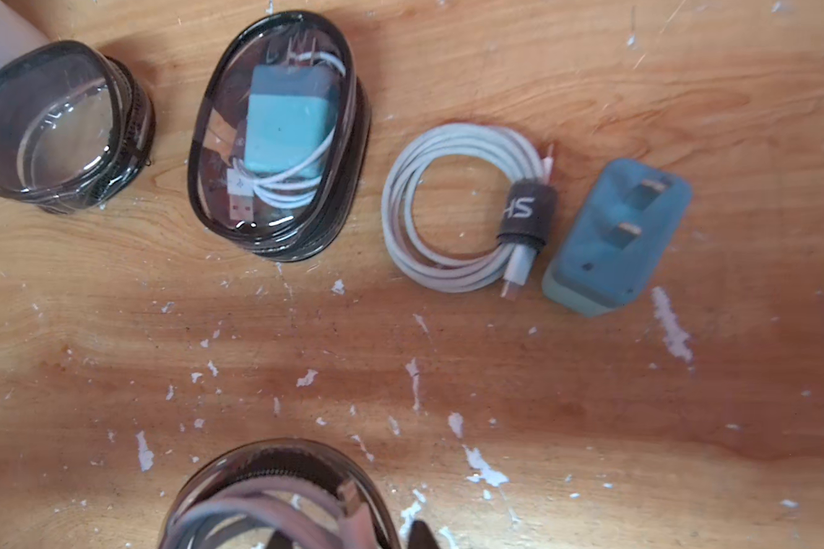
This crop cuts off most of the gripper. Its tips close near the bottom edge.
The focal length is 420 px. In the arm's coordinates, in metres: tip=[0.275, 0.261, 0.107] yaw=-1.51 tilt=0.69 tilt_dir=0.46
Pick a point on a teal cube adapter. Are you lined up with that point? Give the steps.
Teal cube adapter: at (635, 205)
Going straight down, the gripper lands at: (355, 546)
Error right in the picture: about 0.076 m
Error up in the picture: about 0.087 m
Picture right, in the arm's axes = (cos(yaw), sin(yaw)) = (cos(-1.51), sin(-1.51)) = (0.061, -0.998)
Picture up, in the arm's axes = (-sin(yaw), cos(yaw)) = (0.998, 0.061)
Move = error right * picture right + error up * picture up = 0.076 * (0.061, -0.998) + 0.087 * (0.998, 0.061) = (0.091, -0.071) m
Goal = tip + move = (0.275, 0.261) + (0.091, -0.071) = (0.366, 0.190) m
Length of the move = sqrt(0.091^2 + (-0.071)^2) = 0.115 m
Lined up (within 0.02 m)? 0.115 >= 0.02, so no
